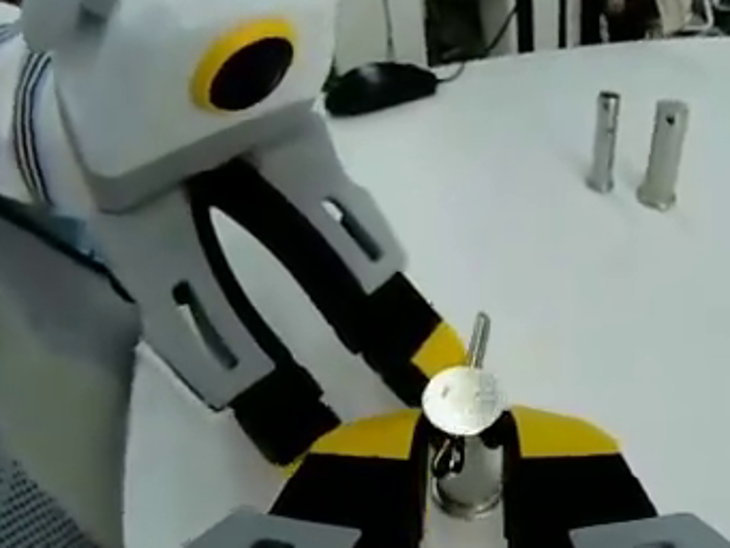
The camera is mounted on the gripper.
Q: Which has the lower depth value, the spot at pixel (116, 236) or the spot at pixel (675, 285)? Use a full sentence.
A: The spot at pixel (116, 236) and the spot at pixel (675, 285) differ in depth, and the closer of them is the spot at pixel (116, 236).
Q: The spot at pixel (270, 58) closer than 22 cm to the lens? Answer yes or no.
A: yes
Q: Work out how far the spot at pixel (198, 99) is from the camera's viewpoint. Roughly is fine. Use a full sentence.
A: The spot at pixel (198, 99) has a depth from the camera of 9 cm.
